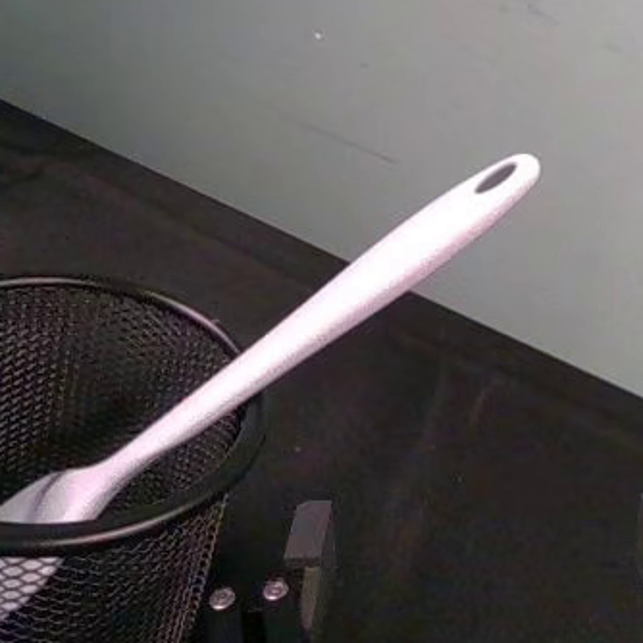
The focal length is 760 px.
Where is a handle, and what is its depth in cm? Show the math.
Location: (466, 212)
Edges: (111, 477), (536, 158)
Size in the image = sqrt((536 - 111)^2 + (477 - 158)^2) = 531 px
True size ≈ 12.9 cm
Distance from the camera = focal length * true size / size in the image = 760 * 12.9 / 531 = 18.5 cm
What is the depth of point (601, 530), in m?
0.327
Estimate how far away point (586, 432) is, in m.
0.380
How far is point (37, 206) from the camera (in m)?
0.402
